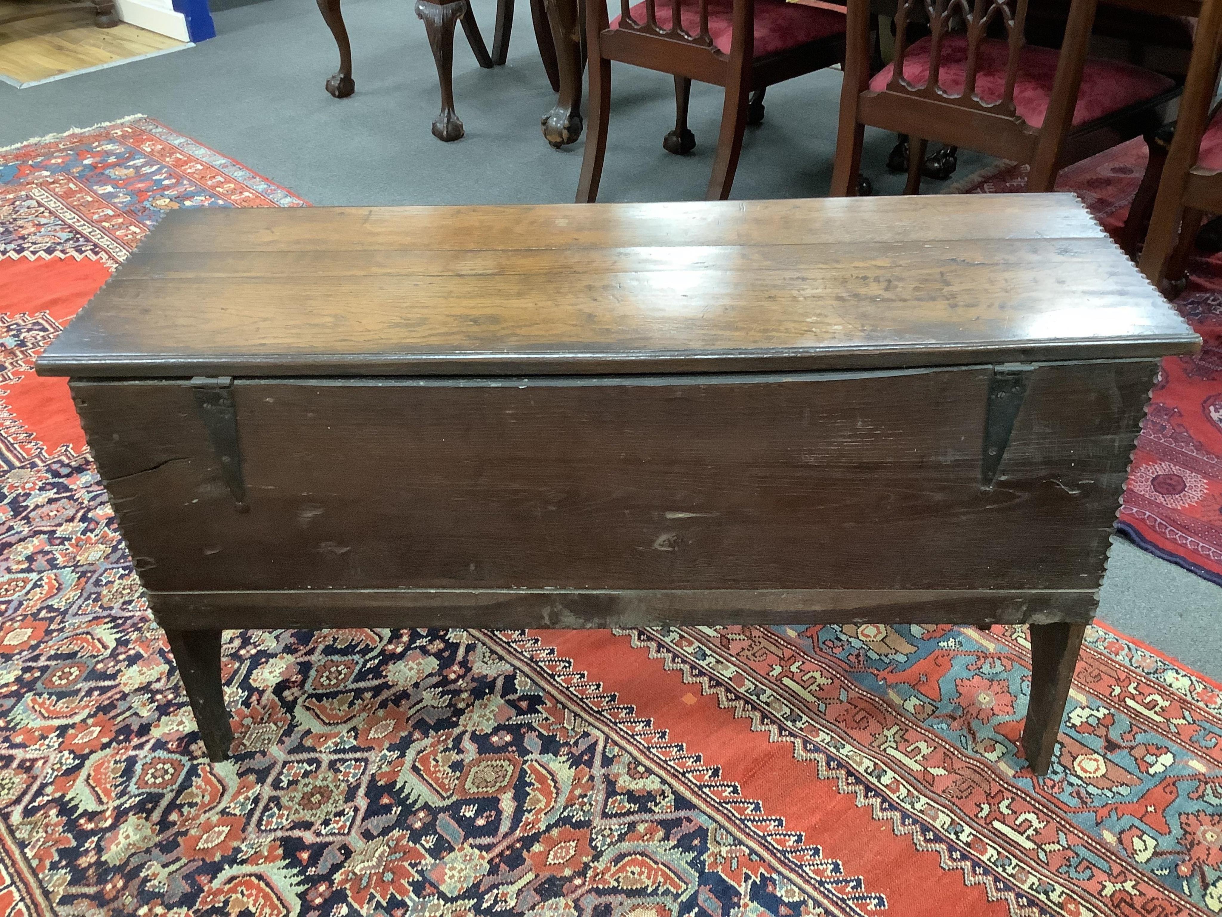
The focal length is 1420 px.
**Given the iron hinge strap seen at 223,430 and the red upholstered chair seat seen at 1032,77, return the one farther from the camera.
A. the iron hinge strap
B. the red upholstered chair seat**
B

**how long is the thing, the iron hinge strap seen at 223,430
A. 0.08m
B. 0.24m
C. 0.14m
D. 0.04m**
C

**What depth does the camera see the oak plank lid seen at 620,289 at?
A. 0.90m
B. 1.45m**
B

**Work out how far the oak plank lid seen at 620,289 is from the red upholstered chair seat seen at 1032,77.
A. 1.14m
B. 1.78m
C. 0.73m**
A

**how long is the oak plank lid seen at 620,289 actually, not in the image
A. 1.11m
B. 0.66m**
A

